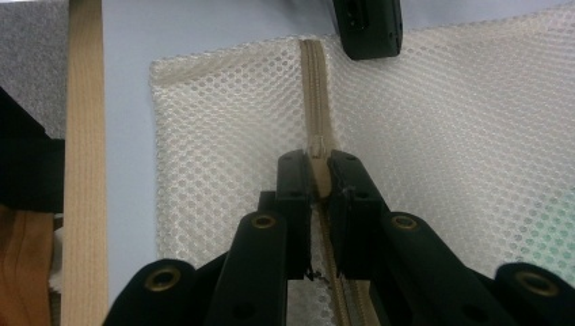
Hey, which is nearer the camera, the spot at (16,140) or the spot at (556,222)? spot at (556,222)
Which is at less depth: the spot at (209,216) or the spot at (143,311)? spot at (143,311)
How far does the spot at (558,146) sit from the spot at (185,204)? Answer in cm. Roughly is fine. 17
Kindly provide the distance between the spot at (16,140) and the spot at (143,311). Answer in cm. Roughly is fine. 33
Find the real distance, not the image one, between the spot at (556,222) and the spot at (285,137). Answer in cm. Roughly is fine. 12
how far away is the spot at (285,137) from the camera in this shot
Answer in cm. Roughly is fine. 12
